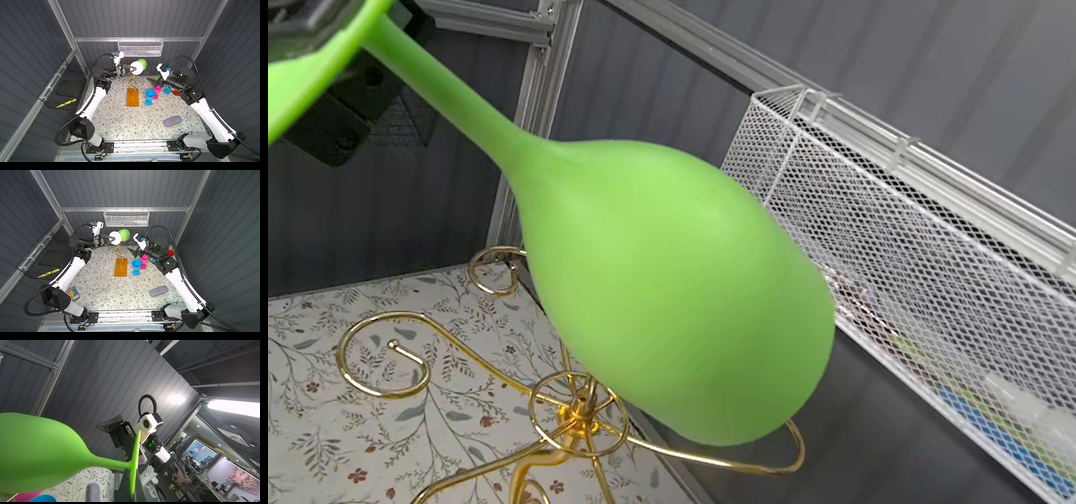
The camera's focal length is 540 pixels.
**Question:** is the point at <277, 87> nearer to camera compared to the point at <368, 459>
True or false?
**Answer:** True

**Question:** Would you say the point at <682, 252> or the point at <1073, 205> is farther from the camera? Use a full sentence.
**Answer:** As for the point at <682, 252> and the point at <1073, 205>, the farther away is the point at <1073, 205>.

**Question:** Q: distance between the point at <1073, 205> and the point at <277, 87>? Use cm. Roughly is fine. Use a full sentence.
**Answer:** The point at <1073, 205> and the point at <277, 87> are 50 cm apart.

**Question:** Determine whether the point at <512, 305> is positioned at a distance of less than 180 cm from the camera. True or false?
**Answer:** True

